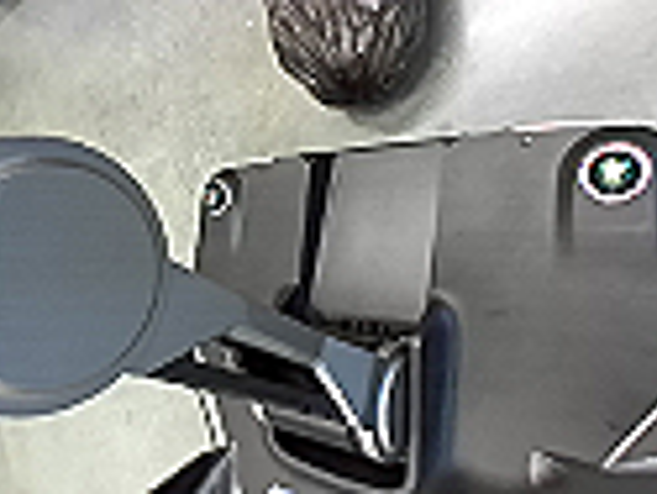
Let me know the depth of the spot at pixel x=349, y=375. Approx. 45.3 centimeters.
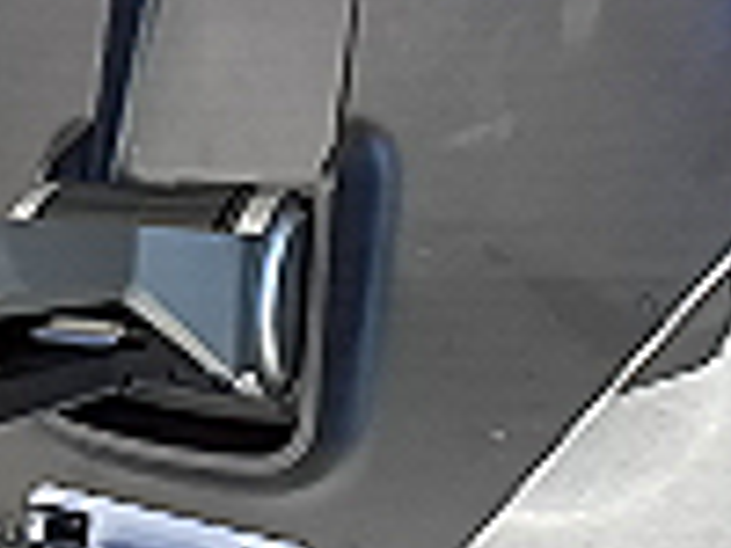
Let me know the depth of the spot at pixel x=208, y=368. Approx. 31.2 centimeters.
